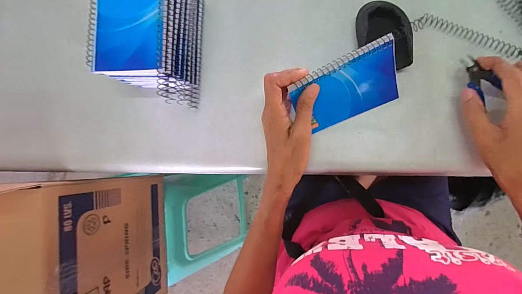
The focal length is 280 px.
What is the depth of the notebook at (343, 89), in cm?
33.3
